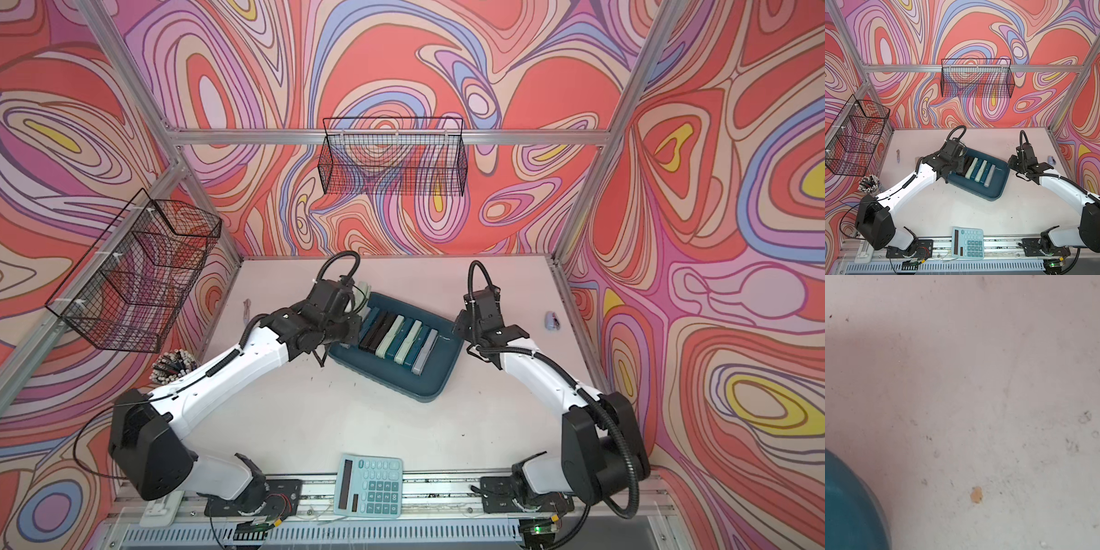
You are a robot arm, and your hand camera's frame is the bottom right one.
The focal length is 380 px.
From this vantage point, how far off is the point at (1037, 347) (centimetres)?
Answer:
22.4 centimetres
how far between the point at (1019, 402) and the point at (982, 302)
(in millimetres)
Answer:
55 millimetres
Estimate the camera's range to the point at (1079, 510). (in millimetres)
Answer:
218 millimetres
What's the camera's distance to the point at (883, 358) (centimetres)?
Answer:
22.5 centimetres
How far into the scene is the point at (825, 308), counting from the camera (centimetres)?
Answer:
22.9 centimetres
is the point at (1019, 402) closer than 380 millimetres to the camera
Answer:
Yes
